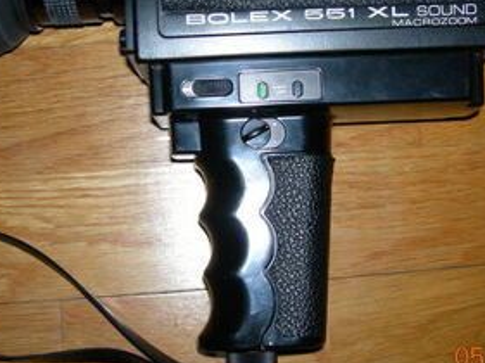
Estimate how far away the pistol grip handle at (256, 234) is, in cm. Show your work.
Endpoints: (264, 118), (265, 351)
Physical span: about 11.0 cm
Span in pixels = sqrt((265 - 264)^2 + (351 - 118)^2) = 233 px
Focal length: about 860 px
Distance = focal length * physical span / span in pixels = 860 * 11.0 / 233 = 40.6 cm
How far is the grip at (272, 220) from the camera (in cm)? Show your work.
Endpoints: (263, 118), (266, 351)
Physical span: about 11.0 cm
Span in pixels = sqrt((266 - 263)^2 + (351 - 118)^2) = 233 px
Distance = focal length * physical span / span in pixels = 860 * 11.0 / 233 = 40.6 cm
